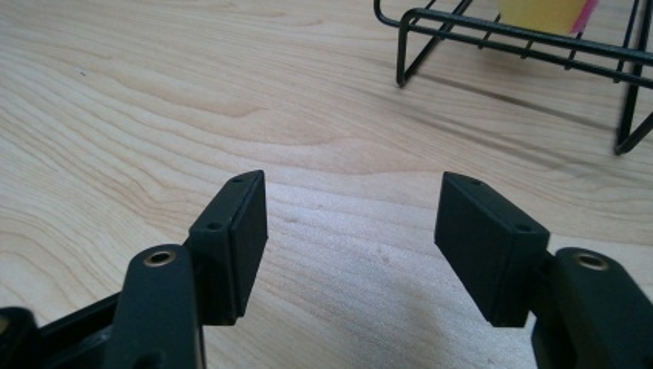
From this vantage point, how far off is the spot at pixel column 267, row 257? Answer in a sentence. The depth is 135 millimeters.
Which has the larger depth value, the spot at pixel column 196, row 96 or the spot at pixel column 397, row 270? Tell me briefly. Looks like the spot at pixel column 196, row 96.
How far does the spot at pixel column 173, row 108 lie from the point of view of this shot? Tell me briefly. Close to 196 millimeters.
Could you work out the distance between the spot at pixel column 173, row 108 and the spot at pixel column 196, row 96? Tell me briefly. Estimated: 15 millimeters.
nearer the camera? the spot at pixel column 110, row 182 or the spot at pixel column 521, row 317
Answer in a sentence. It's the spot at pixel column 521, row 317.
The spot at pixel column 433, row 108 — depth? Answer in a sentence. The depth is 177 millimeters.
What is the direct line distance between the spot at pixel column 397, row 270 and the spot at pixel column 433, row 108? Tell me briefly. 93 millimeters or so.
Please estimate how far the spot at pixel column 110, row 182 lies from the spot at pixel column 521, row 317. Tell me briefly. 179 millimeters
